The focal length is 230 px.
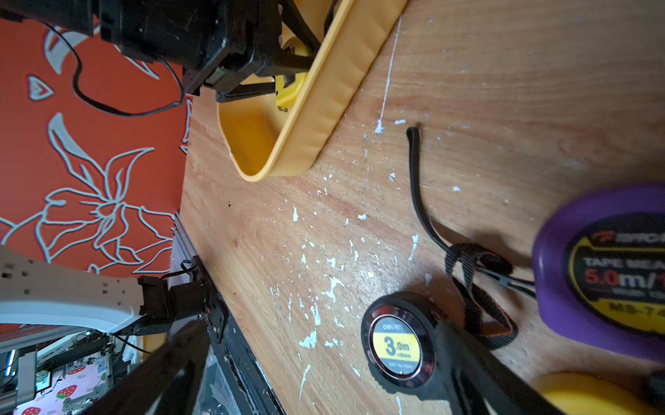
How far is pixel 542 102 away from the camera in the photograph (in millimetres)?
134

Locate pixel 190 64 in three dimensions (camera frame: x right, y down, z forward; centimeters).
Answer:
(-9.8, -9.3, 16.8)

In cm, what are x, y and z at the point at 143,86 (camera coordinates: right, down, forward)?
(-43.1, -25.6, 55.0)

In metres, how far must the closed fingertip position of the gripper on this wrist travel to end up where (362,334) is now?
0.094

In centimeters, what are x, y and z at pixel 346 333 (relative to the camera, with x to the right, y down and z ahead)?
(2.1, 12.2, 23.2)

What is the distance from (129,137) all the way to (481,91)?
717 mm

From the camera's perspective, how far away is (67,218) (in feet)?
1.788

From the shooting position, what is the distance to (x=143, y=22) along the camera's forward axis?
14.4cm

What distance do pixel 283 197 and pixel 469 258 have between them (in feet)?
0.740

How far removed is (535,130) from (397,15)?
13.2cm

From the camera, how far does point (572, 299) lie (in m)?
0.102

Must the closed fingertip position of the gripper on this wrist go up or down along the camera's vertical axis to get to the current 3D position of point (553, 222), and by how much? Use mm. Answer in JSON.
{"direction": "up", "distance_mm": 42}

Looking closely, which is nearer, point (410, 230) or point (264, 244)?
point (410, 230)

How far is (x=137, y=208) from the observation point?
2.064 ft

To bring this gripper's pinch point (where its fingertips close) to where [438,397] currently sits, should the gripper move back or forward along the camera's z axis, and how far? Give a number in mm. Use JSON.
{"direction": "forward", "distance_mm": 40}

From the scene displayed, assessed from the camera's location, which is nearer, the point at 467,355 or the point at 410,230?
the point at 467,355

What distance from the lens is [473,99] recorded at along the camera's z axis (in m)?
0.157

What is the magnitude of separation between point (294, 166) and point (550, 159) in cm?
19.6

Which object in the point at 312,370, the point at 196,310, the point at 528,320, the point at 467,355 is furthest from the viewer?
the point at 196,310

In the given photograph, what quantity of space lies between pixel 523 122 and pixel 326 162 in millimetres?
166

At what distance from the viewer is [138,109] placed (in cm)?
56.0

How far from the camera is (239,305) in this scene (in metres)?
0.395

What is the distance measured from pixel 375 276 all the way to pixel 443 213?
0.079 m

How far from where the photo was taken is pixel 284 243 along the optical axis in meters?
0.307

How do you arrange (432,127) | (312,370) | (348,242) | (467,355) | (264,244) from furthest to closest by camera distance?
(264,244), (312,370), (348,242), (432,127), (467,355)

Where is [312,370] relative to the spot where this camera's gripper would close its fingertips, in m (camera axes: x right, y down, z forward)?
(-0.015, 0.129, 0.171)
